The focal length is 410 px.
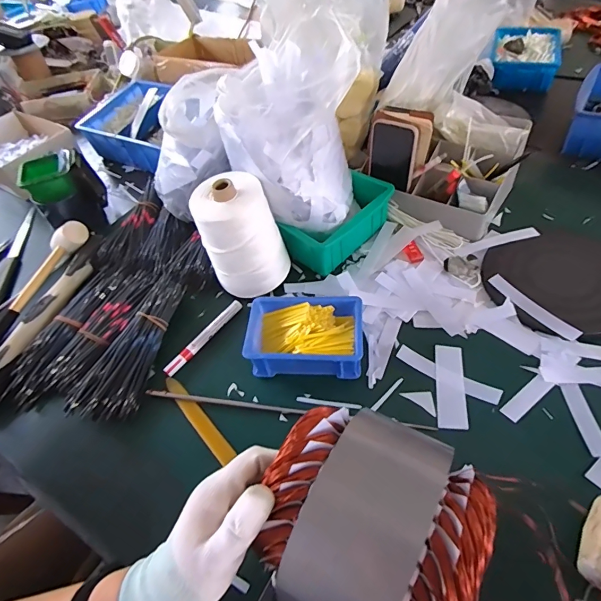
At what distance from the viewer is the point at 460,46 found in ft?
2.10

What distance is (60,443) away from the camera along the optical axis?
0.50 metres

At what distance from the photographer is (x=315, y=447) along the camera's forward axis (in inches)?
11.56

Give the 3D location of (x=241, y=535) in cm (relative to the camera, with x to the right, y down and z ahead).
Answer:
(-3.9, 15.5, 27.0)

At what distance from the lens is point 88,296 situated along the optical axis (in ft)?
2.08

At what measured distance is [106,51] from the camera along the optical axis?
1.10m

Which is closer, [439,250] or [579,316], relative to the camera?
[579,316]

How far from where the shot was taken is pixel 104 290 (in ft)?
2.10

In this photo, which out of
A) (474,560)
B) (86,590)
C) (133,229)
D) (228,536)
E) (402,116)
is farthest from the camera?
(133,229)

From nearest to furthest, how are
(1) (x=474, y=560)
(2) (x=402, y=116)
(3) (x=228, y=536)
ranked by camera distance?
(1) (x=474, y=560) → (3) (x=228, y=536) → (2) (x=402, y=116)

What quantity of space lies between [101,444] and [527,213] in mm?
730

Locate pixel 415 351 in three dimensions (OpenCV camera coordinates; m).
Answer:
(0.152, 0.067, 0.540)

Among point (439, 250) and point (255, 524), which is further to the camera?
point (439, 250)

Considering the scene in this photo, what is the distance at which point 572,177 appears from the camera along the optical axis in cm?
74.3

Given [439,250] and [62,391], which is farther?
[439,250]

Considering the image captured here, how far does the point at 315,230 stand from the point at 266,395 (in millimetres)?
249

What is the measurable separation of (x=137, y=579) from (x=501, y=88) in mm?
1112

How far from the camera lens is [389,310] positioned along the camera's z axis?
58.6cm

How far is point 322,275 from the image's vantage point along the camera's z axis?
64.9cm

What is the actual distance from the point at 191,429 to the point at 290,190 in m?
0.34

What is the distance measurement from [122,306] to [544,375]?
0.58m

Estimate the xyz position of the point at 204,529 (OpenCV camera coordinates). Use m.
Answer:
(-0.066, 0.158, 0.284)

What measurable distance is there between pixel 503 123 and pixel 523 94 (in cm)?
40.0
